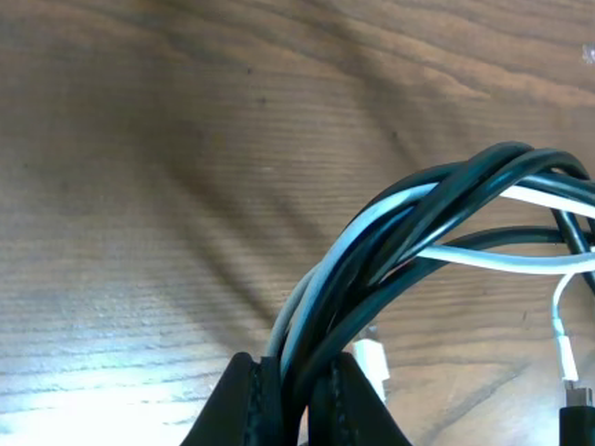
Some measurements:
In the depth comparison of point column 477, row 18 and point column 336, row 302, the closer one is point column 336, row 302.
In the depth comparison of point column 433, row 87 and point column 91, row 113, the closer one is point column 91, row 113.
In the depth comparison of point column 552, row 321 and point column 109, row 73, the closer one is point column 109, row 73.
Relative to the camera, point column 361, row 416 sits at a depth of 6.8 centimeters.
